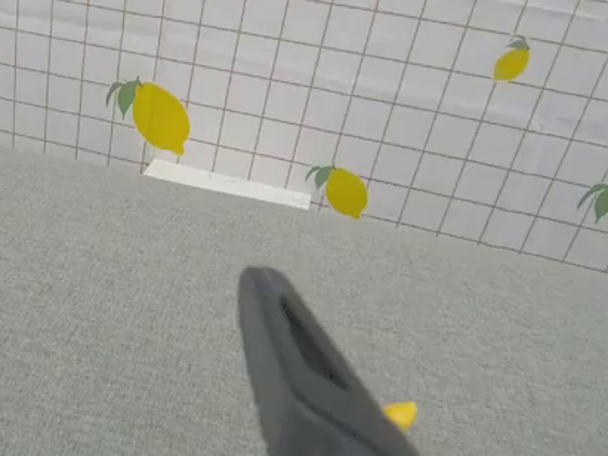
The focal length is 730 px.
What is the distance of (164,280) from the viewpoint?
0.344 meters

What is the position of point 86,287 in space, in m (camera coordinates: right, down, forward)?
(-0.098, 0.027, 0.325)

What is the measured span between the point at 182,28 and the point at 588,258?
1.827 feet

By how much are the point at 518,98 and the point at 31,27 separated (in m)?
0.589

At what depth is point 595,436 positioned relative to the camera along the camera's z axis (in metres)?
0.322

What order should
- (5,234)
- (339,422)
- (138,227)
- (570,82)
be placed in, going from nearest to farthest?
(339,422) < (5,234) < (138,227) < (570,82)

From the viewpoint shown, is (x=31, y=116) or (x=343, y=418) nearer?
(x=343, y=418)

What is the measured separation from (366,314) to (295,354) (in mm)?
270

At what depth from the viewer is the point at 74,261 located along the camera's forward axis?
1.126 ft

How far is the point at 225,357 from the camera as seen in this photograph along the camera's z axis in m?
0.304

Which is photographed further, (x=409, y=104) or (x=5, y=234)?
(x=409, y=104)

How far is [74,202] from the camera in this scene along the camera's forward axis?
401mm

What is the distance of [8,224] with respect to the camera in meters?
0.362

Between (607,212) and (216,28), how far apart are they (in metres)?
0.500

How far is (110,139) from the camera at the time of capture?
973 millimetres

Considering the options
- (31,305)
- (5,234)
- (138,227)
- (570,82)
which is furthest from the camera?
(570,82)

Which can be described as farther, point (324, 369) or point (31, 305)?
point (31, 305)

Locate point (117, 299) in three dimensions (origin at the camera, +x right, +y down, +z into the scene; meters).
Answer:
(-0.082, 0.032, 0.322)

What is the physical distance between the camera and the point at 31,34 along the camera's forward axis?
909 millimetres

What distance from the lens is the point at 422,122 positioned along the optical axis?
3.080ft

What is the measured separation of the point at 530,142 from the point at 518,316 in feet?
1.913

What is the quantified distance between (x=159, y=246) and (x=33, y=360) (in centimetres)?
11.5

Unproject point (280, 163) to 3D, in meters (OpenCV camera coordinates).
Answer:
(-0.033, -0.085, 0.975)
